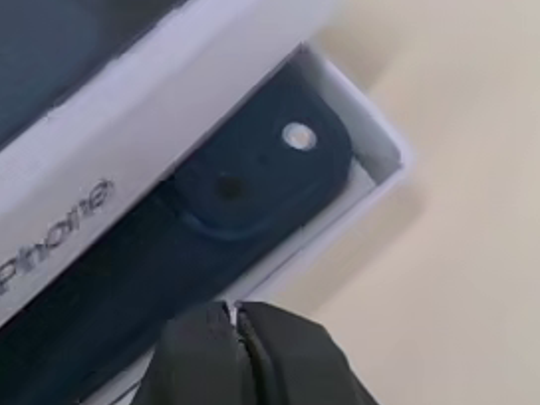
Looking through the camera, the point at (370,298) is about 17.1 cm away.
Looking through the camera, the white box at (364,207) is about 17.9 cm away.
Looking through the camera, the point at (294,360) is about 7.6 cm away.
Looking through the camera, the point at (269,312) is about 8.6 cm away.
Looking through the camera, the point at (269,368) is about 7.5 cm away.
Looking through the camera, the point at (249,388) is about 7.5 cm away.
